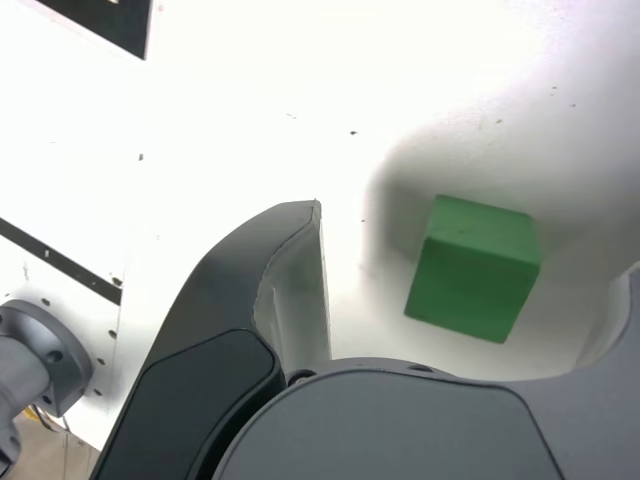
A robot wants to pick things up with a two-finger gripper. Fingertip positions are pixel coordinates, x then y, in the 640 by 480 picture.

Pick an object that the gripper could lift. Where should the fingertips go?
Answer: [[396, 234], [545, 273]]

